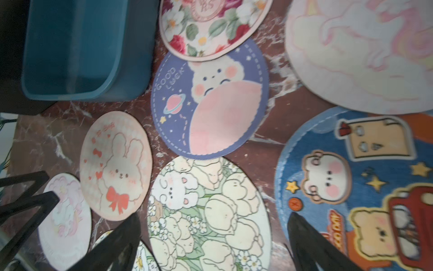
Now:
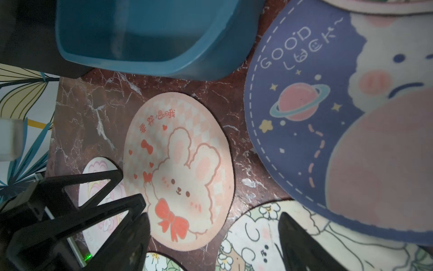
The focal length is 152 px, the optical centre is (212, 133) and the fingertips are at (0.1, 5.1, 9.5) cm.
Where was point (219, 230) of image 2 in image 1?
[147, 192]
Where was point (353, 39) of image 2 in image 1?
[190, 72]
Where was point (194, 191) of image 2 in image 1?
[130, 172]
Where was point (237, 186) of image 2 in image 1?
[154, 159]
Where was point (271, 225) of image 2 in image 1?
[171, 174]
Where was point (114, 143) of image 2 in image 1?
[72, 158]
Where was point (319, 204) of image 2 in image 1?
[188, 153]
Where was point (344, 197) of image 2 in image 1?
[196, 145]
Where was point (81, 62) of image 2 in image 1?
[42, 99]
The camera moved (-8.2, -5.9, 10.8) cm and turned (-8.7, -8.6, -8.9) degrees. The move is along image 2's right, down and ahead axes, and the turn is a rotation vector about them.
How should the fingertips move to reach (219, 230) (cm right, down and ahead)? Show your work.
Same point in image 1: (147, 192)
Lens distortion: small
Corrected for the turn = (147, 192) rotated by (8.7, 8.6, 8.9) degrees = (169, 157)
Shift in y = 157 - 230 = -73 px
Pixels from centre = 157 - 133 = 24 px
Depth = (focal length * move down - pixels from centre * move ahead) / shift = (152 * (-5.9) - 24 * 10.8) / (-73) = (-896.8 - 259.2) / (-73) = -1156 / (-73) = 15.8 cm
Right of the camera: about 0.7 cm
Down from the camera: about 9.4 cm
Offset = (right, down, depth) - fingertips = (0.7, 9.4, 15.8) - (0.1, 5.1, 9.5) = (0.6, 4.3, 6.3) cm
Between the fingers? no
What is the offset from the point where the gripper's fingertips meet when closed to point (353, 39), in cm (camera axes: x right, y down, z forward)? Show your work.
Same point in image 1: (190, 72)
Lens distortion: small
Corrected for the turn = (190, 72) rotated by (8.7, 8.6, 8.9) degrees = (224, 43)
Shift in x = 224 - 353 = -129 px
Pixels from centre = 224 - 212 = 12 px
Depth = (focal length * move right - pixels from centre * move ahead) / shift = (152 * (-8.2) - 12 * 10.8) / (-129) = (-1246.4 - 129.6) / (-129) = -1376 / (-129) = 10.7 cm
Right of the camera: about 10.0 cm
Down from the camera: about -6.2 cm
Offset = (right, down, depth) - fingertips = (10.0, -6.2, 10.7) - (0.1, 5.1, 9.5) = (9.9, -11.3, 1.2) cm
Between the fingers? no
